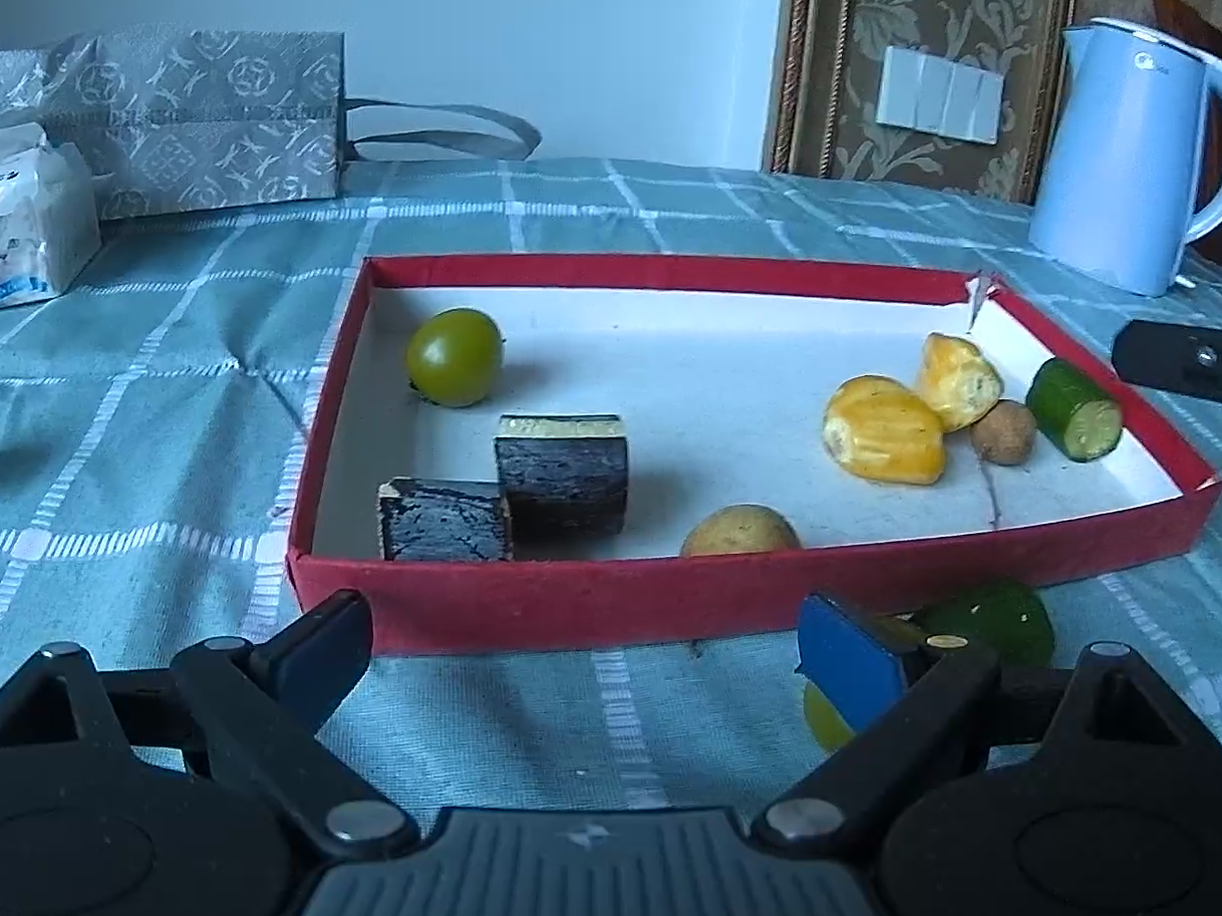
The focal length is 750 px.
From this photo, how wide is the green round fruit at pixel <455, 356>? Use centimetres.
3.4
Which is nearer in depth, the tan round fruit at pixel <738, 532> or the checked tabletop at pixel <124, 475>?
tan round fruit
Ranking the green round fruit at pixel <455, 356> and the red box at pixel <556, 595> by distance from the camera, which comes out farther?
green round fruit
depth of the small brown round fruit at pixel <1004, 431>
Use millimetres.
259
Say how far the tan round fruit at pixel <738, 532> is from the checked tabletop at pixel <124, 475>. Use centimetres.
20.0
